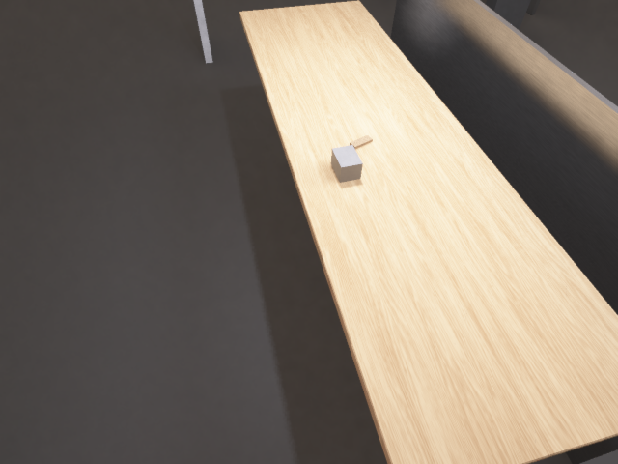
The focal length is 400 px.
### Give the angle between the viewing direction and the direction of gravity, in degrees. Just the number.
40

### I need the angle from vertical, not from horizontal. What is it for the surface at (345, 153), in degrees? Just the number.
90

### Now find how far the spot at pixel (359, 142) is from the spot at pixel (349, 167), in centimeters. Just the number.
15.8

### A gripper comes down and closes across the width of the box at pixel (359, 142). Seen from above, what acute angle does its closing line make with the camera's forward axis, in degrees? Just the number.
34

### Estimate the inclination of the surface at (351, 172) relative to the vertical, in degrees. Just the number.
0

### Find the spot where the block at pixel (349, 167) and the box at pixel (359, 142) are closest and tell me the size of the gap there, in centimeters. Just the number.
4.6

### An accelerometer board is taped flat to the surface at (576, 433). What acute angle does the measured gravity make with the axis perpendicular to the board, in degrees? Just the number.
0

